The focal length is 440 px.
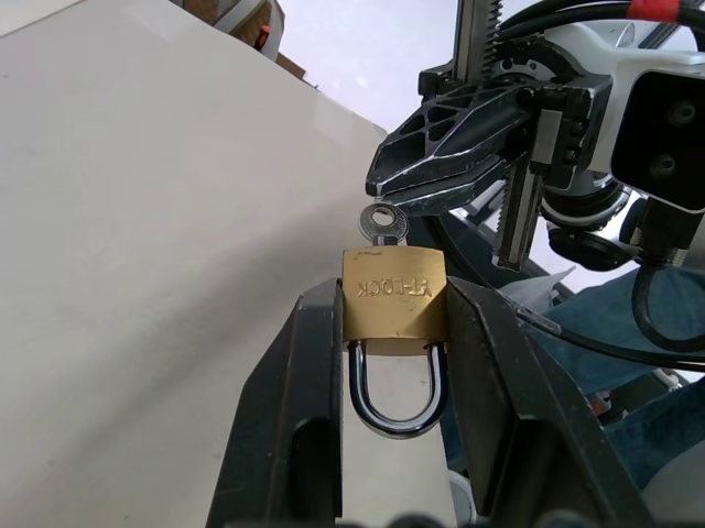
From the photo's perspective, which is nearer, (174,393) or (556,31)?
(556,31)

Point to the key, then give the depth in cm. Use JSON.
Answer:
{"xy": [381, 221], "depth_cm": 11.8}

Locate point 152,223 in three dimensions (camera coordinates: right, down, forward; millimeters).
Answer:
(-132, -28, 286)

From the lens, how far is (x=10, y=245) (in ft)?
0.730

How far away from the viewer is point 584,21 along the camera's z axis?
6.35 inches

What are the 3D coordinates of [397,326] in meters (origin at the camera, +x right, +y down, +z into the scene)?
(0.010, 0.013, 0.094)

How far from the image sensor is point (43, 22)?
37.2cm

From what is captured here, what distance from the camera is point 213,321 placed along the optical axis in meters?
0.258

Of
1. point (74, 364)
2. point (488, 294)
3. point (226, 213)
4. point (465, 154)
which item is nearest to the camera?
point (488, 294)

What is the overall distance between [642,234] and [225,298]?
224 mm

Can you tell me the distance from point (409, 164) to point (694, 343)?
22.1cm

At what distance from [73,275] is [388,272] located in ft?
0.671

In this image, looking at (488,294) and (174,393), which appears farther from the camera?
(174,393)

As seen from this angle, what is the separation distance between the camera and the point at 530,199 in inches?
6.48

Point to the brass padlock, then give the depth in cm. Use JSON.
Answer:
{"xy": [393, 306], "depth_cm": 9.6}

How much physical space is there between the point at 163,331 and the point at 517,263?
18.5 centimetres

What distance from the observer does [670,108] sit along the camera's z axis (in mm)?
143

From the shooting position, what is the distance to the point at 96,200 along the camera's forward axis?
0.897ft

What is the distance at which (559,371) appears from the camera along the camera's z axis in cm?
6.7
